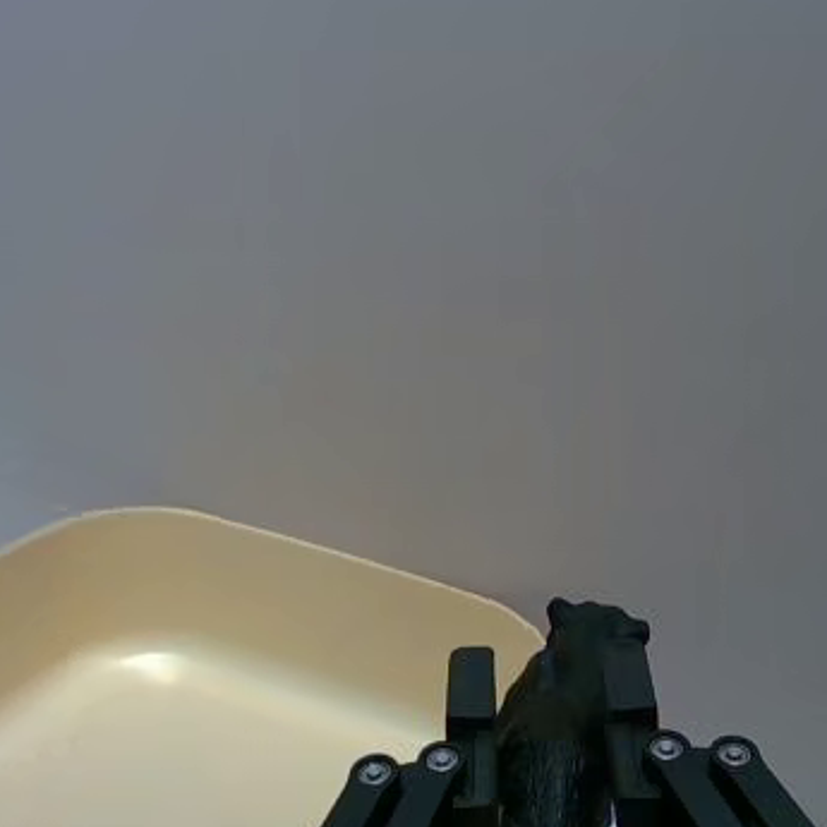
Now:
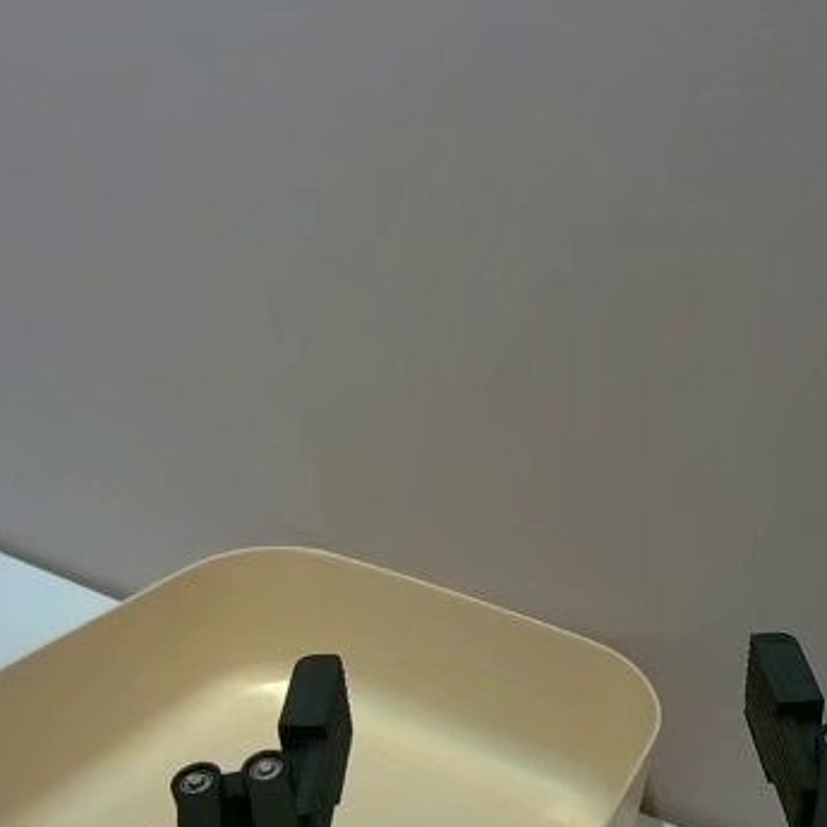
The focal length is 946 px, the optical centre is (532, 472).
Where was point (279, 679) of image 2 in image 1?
[146, 652]
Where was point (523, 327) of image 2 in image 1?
[409, 264]
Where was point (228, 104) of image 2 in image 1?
[74, 10]
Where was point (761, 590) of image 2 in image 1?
[660, 540]
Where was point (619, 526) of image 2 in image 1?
[513, 476]
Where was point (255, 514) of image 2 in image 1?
[118, 472]
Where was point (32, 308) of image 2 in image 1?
out of view
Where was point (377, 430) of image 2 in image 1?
[252, 378]
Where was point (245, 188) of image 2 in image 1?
[96, 107]
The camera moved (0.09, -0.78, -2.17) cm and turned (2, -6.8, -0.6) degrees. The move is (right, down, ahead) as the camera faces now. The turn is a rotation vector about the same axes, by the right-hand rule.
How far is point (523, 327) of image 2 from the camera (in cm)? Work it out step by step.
Same point in image 1: (409, 264)
Lens distortion: small
With the camera's turn undone = (409, 264) rotated by (-2, 6.8, 0.6) degrees = (524, 299)
Parallax in y = 299 - 327 = -28 px
Pixels from centre = 299 - 472 = -173 px
Depth = (focal length * move down - pixels from centre * move ahead) / parallax = (946 * (-0.78) - (-173) * (-2.17)) / (-28) = (-737.88 - 375.41) / (-28) = -1113.29 / (-28) = 39.8 cm
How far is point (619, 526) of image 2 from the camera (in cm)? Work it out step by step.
Same point in image 1: (513, 476)
Lens distortion: small
With the camera's turn undone = (513, 476) rotated by (-2, 6.8, 0.6) degrees = (625, 510)
Parallax in y = 510 - 526 = -16 px
Pixels from centre = 510 - 472 = 38 px
Depth = (focal length * move down - pixels from centre * move ahead) / parallax = (946 * (-0.78) - 38 * (-2.17)) / (-16) = (-737.88 - (-82.46)) / (-16) = -655.42 / (-16) = 41.0 cm
